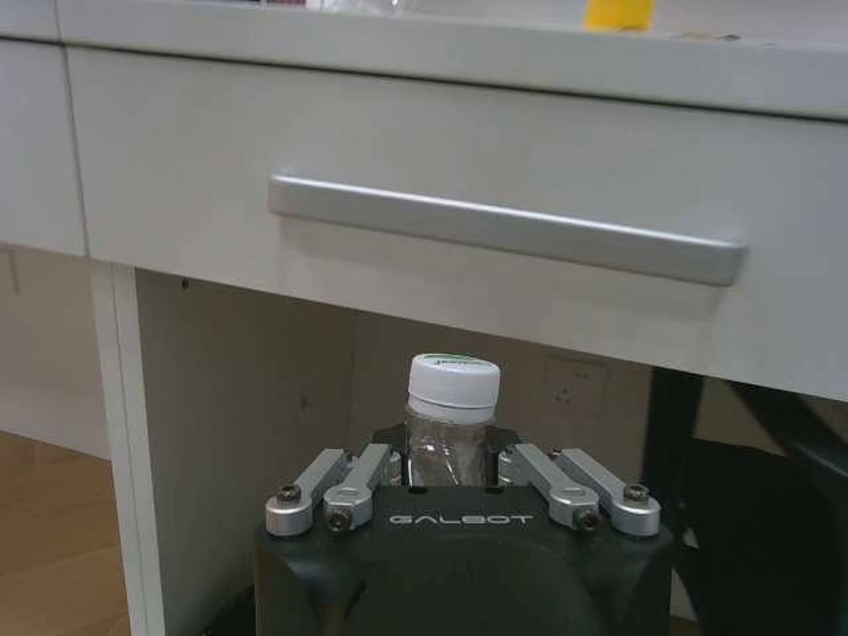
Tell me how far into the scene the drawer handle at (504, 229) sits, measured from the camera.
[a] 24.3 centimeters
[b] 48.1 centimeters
a
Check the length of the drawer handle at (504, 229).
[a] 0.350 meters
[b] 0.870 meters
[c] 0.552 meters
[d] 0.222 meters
d
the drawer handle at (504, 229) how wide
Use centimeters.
2.0 centimeters
